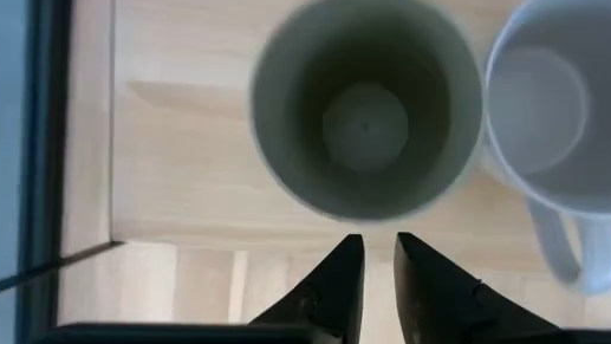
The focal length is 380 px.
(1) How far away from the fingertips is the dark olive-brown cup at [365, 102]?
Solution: about 14.8 cm
